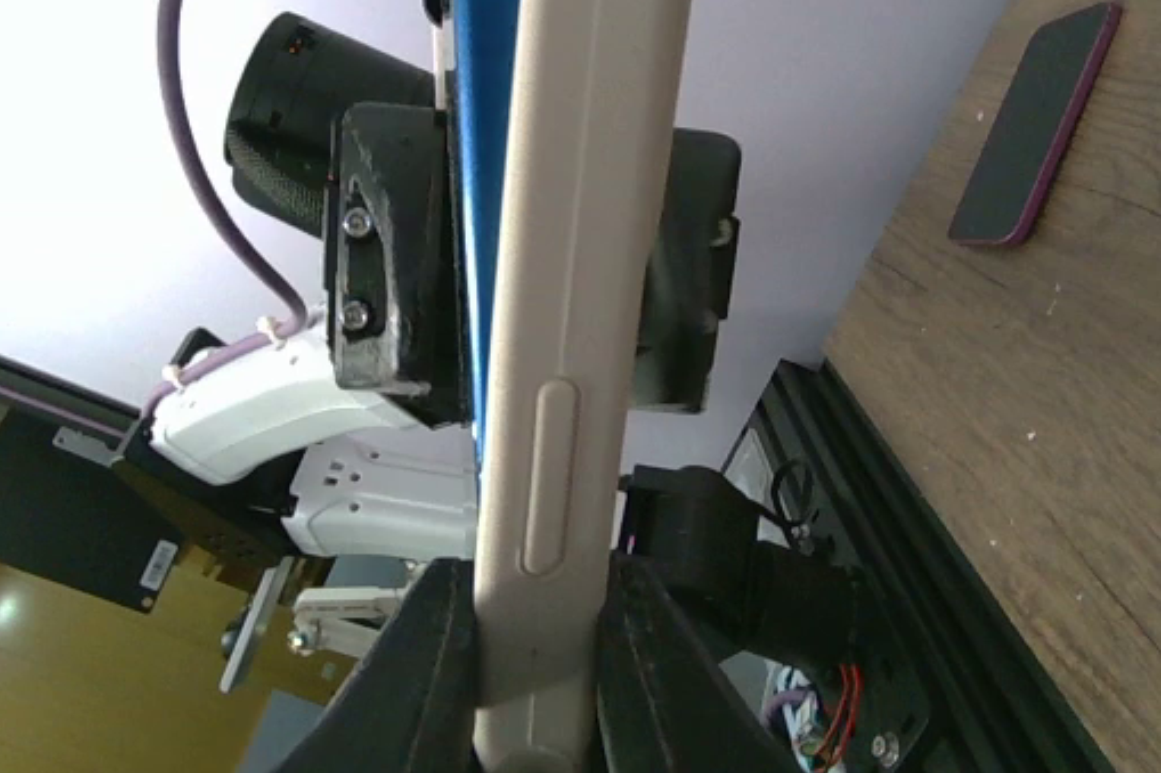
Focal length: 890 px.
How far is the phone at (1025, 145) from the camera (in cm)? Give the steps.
Physical span ≈ 14.8 cm
Edge pixels: (983, 245), (1082, 10)
Span in pixels = √((1082 - 983)² + (245 - 10)²) = 255 px
Depth = focal length · physical span / span in pixels = 890 · 14.8 / 255 = 51.7 cm
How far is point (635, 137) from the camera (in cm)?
6.7
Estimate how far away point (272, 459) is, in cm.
51.3
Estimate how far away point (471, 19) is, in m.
0.080
